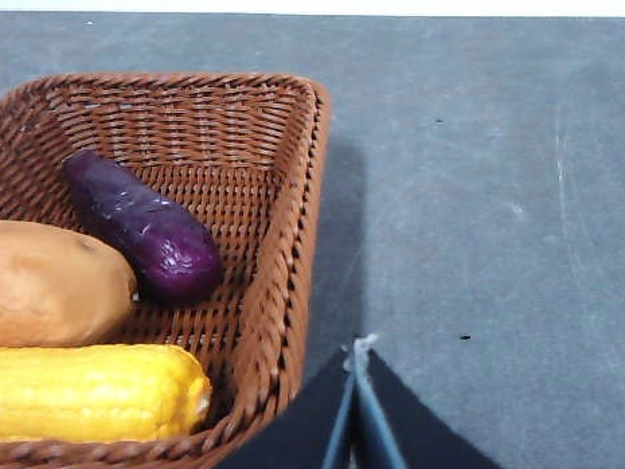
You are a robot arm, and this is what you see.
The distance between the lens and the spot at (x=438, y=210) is 37.9 cm.
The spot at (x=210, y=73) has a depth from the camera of 40.1 cm.
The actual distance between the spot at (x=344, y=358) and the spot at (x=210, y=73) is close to 31.8 cm.
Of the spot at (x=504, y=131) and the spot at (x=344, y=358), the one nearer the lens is the spot at (x=344, y=358).
